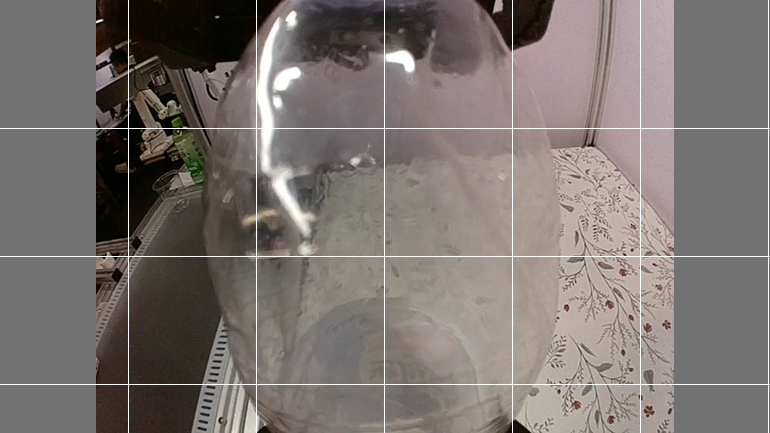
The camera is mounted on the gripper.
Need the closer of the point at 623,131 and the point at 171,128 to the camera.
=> The point at 623,131.
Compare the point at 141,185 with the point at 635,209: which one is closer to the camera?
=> The point at 635,209.
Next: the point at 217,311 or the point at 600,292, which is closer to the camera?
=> The point at 600,292.
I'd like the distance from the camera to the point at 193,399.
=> Approx. 0.334 meters.
